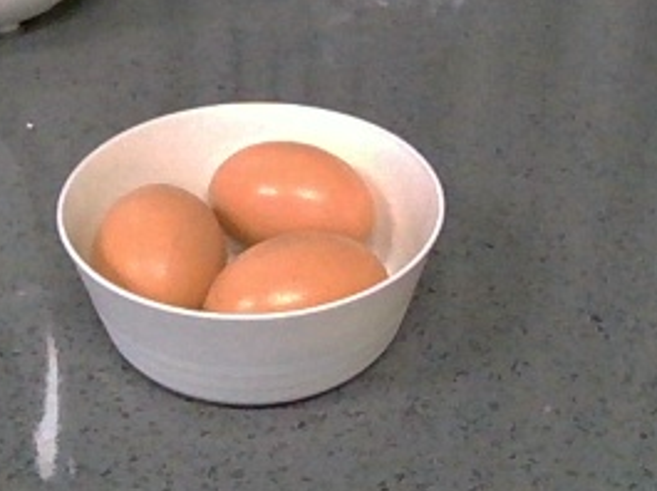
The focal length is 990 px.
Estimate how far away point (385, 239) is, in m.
0.325
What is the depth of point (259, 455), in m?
0.279
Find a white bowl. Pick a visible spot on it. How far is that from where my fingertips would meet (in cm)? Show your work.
Where the fingertips would meet: pixel (356, 378), depth ≈ 10.0 cm
White bowl: pixel (209, 355), depth ≈ 27.4 cm
Ahead = object depth - fingertip depth = 27.4 - 10.0 = 17.4 cm
Right of the fingertips ≈ -2.7 cm
Down from the fingertips ≈ 3.3 cm
Total distance = sqrt(ahead^2 + right^2 + down^2) = sqrt(17.4^2 + (-2.7)^2 + 3.3^2) = 17.9 cm
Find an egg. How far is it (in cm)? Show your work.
Pixel: (296, 269)
Edge pixels: (208, 290), (373, 253)
Apparent size = sqrt((373 - 208)^2 + (290 - 253)^2) = 169 px
Physical size ≈ 5.0 cm
Depth = focal length * physical size / apparent size = 990 * 5.0 / 169 = 29.3 cm
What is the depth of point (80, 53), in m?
0.513
